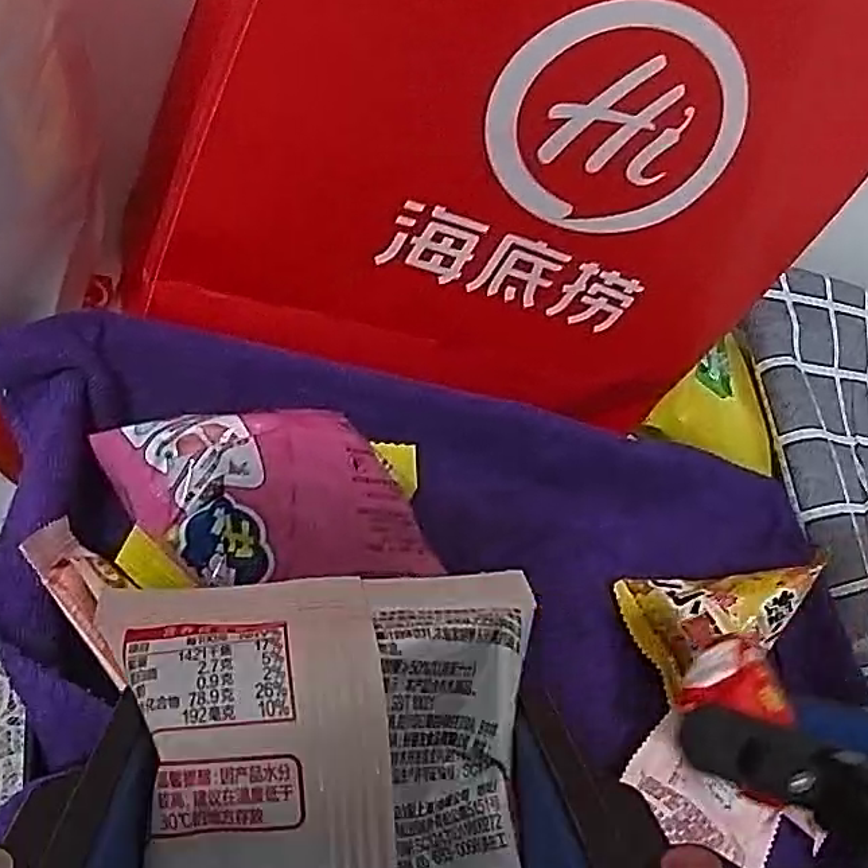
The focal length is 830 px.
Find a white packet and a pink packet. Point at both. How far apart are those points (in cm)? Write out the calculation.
White packet: at (269, 853), depth ~ 10.5 cm
Pink packet: at (240, 494), depth ~ 19.9 cm
Offset across the image ~ 5.1 cm
Depth offset = 19.9 - 10.5 = 9.4 cm
Total distance = sqrt(offset across the image**2 + depth offset**2) = sqrt(5.1**2 + 9.4**2) = 10.7 cm
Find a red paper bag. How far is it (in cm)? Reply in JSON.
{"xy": [561, 15], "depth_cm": 18.3}
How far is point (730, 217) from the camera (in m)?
0.247
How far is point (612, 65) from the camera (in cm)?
19.6
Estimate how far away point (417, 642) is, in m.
0.119
